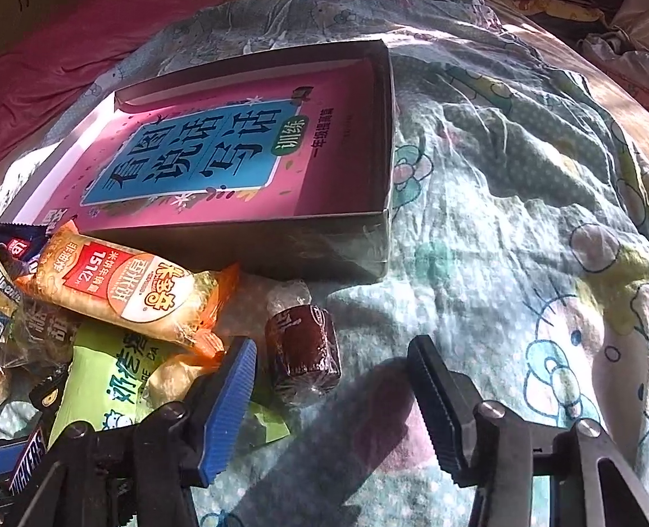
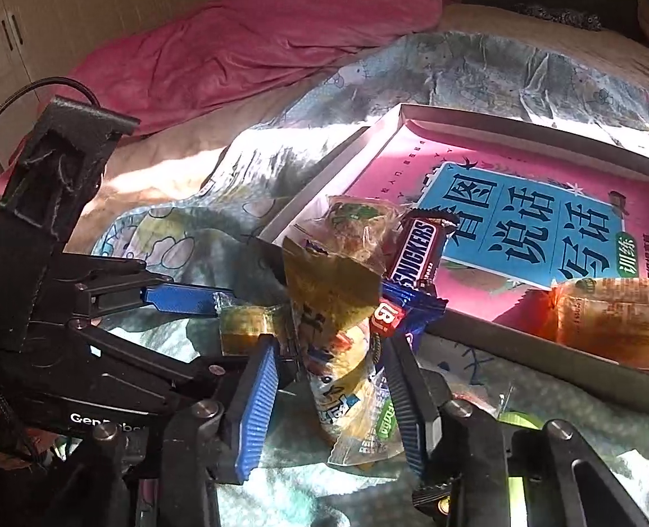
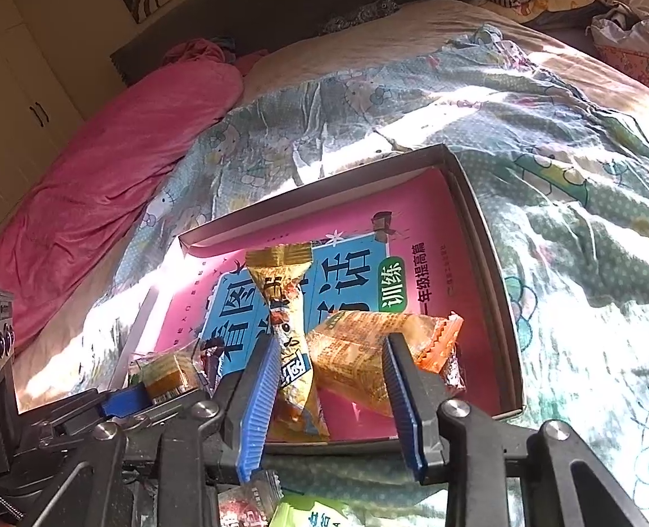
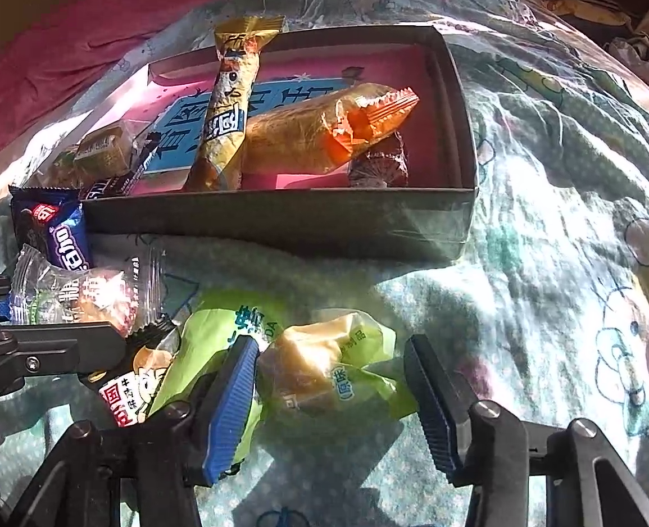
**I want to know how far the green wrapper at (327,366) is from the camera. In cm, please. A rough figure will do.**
11 cm

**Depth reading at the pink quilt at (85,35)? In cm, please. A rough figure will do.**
45 cm

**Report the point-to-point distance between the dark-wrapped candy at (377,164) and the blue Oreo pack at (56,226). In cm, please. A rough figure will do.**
15 cm

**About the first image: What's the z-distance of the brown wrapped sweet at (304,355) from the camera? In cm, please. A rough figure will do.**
11 cm

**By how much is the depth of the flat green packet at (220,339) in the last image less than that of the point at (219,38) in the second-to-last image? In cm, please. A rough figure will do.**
158 cm

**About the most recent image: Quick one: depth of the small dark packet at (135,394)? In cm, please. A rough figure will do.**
11 cm

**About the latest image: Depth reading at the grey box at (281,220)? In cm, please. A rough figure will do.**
14 cm

